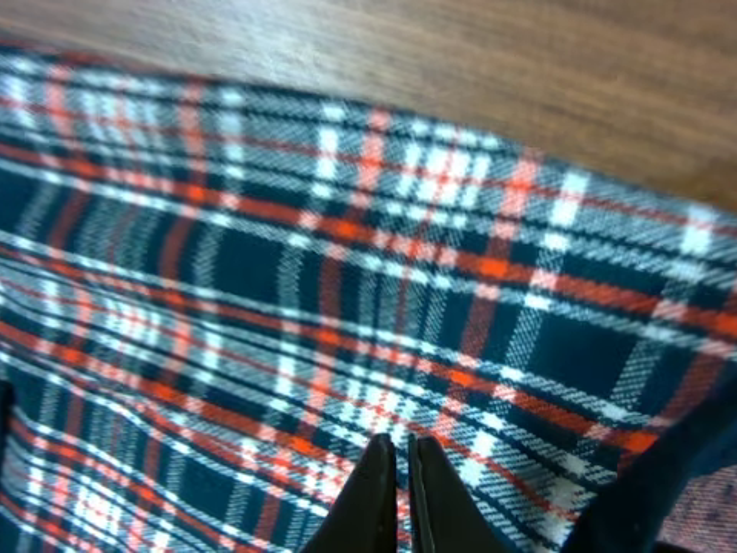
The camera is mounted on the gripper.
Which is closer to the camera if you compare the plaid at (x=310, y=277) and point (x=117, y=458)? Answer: The plaid at (x=310, y=277)
